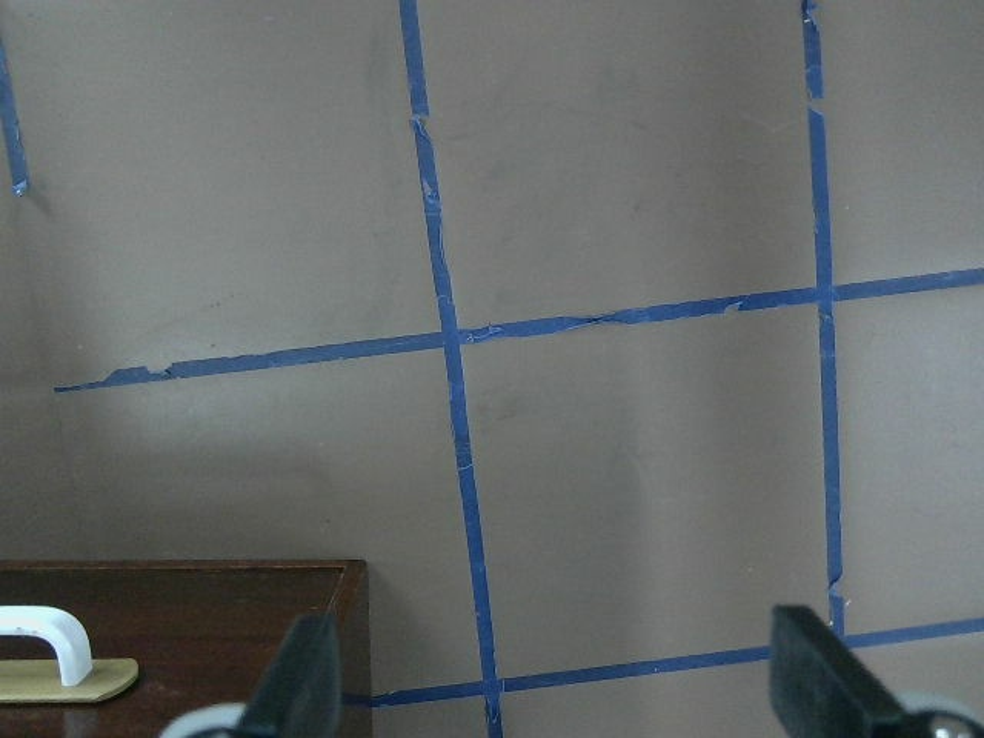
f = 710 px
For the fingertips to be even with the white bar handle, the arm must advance 137 millimetres.
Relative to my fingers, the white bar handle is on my left.
